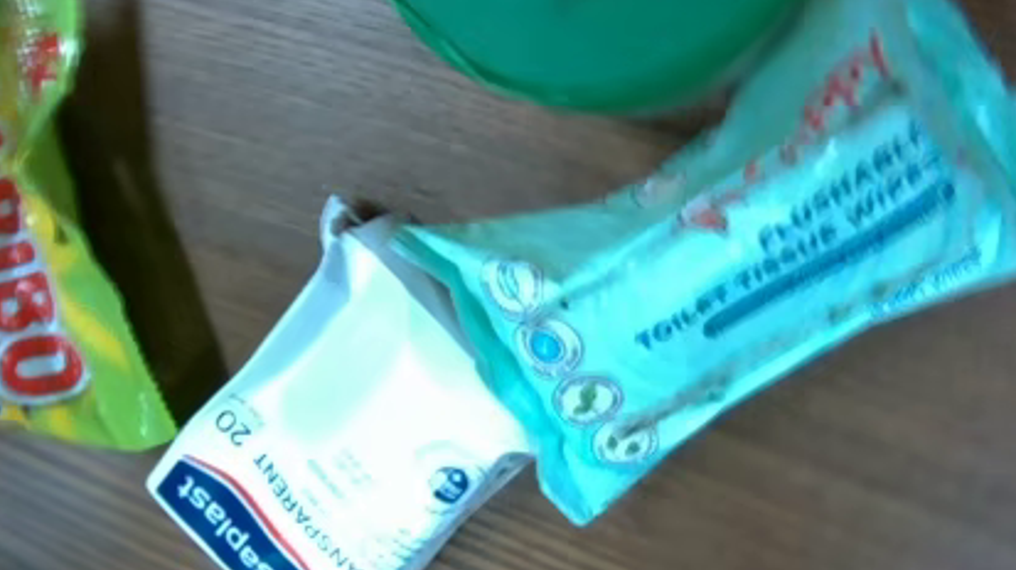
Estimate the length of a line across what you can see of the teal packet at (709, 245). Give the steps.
Actual span ≈ 11.3 cm
Endpoints: (488, 377), (997, 74)
Span in the image = √((997 − 488)² + (377 − 74)²) = 592 px
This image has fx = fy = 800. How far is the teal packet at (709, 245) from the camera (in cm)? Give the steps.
Depth = focal length × actual span / span in the image = 800 × 11.3 / 592 = 15.3 cm
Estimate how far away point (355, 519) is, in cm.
21.4
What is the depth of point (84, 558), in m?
0.287
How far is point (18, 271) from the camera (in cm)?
23.2
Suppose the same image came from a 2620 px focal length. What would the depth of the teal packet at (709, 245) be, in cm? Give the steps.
Depth = focal length × actual span / span in the image = 2620 × 11.3 / 592 = 50.0 cm
